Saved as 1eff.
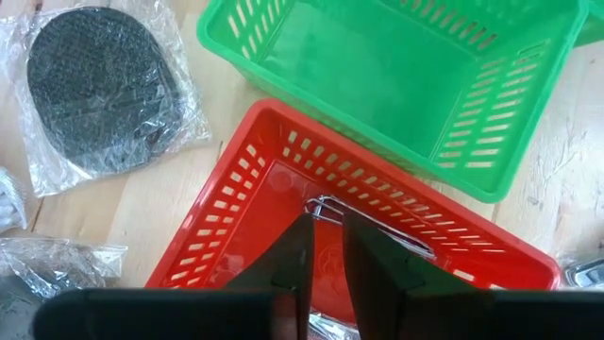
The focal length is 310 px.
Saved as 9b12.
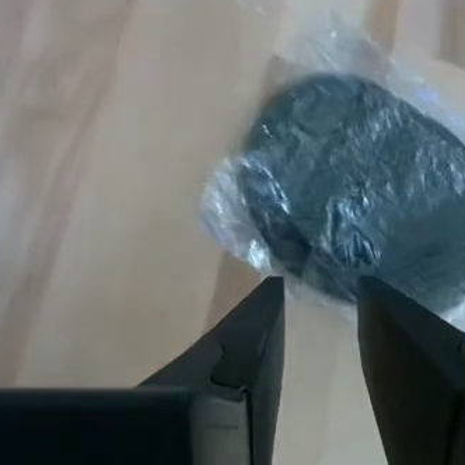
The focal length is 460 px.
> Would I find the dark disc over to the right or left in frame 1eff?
Left
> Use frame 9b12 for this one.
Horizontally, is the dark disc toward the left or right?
Right
